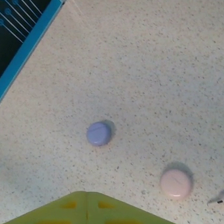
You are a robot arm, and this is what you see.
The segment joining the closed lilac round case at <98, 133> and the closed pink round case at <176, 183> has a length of 6.7 inches.
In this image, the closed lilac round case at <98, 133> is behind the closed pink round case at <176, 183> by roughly 3.4 inches.
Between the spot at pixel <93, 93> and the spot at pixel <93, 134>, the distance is 4.2 inches.
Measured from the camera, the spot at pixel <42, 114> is 23.8 inches away.
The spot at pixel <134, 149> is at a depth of 19.1 inches.
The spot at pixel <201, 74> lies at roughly 19.6 inches from the camera.
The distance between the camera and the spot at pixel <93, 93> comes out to 22.5 inches.
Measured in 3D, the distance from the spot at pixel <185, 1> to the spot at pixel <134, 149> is 13.7 inches.
